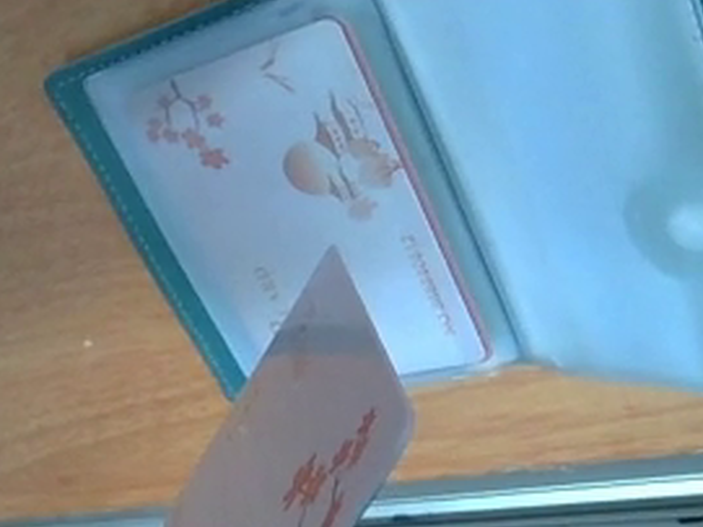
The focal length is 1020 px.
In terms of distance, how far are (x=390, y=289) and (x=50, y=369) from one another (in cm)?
12.4

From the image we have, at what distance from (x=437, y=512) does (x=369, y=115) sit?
5.83 inches

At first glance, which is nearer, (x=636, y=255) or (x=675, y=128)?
(x=675, y=128)

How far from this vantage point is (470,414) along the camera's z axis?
264mm

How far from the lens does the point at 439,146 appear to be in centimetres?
21.0

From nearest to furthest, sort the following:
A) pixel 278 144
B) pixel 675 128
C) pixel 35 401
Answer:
pixel 675 128 → pixel 278 144 → pixel 35 401

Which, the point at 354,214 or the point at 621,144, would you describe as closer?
the point at 621,144

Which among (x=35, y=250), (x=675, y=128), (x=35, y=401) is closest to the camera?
(x=675, y=128)

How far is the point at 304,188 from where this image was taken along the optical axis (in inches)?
8.70

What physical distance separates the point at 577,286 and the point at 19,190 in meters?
0.143

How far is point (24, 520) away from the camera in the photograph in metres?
0.355

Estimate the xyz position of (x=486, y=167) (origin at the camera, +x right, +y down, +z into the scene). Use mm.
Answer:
(25, -18, 206)

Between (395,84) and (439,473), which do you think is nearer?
(395,84)

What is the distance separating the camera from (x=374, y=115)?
0.207 metres

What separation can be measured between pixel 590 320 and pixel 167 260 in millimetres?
101

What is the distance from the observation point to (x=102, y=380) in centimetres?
29.7

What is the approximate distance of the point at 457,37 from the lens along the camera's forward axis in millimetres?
192

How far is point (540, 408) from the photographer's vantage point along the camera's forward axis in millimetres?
256

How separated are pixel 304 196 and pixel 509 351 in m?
0.058

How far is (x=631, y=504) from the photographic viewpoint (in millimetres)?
282

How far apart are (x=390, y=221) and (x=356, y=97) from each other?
0.029 m

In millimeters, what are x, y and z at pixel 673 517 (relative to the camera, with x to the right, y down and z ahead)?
(83, 67, 280)

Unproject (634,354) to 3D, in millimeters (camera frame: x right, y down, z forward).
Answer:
(55, 18, 212)
